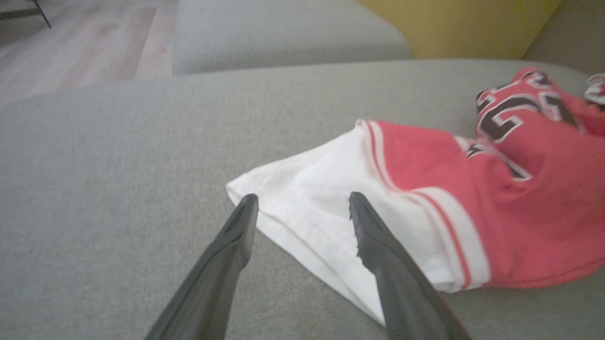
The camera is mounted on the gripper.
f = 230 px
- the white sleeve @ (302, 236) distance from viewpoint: 144 mm.
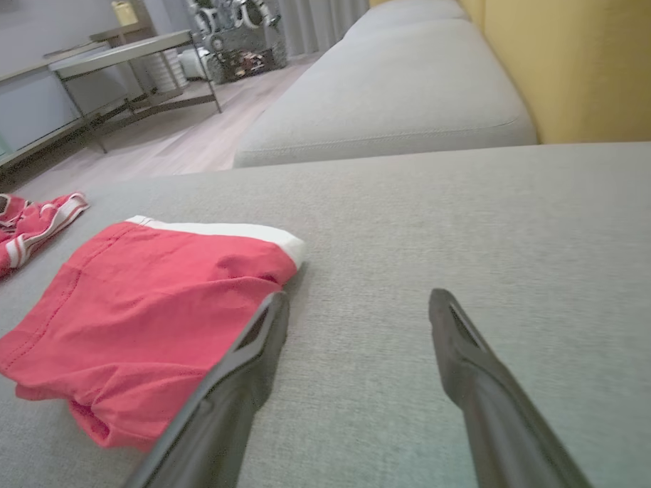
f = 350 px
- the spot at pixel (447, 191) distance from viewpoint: 324 mm.
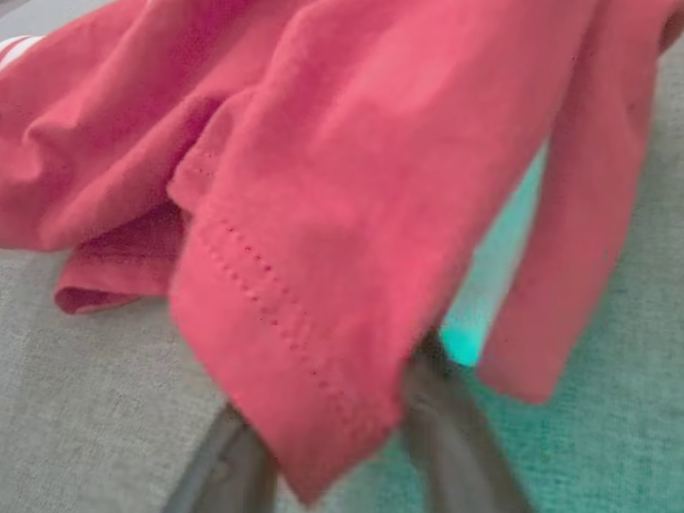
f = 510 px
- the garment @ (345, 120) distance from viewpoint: 94 mm.
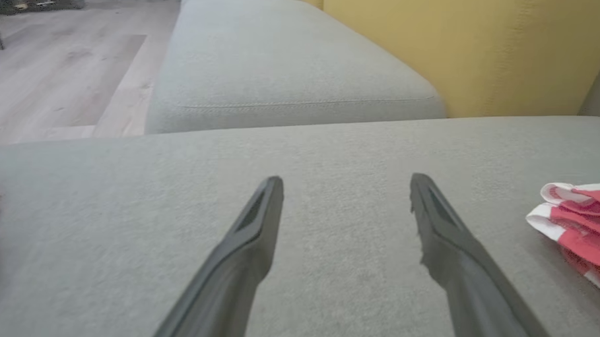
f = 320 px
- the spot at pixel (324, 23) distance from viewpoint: 1001 mm.
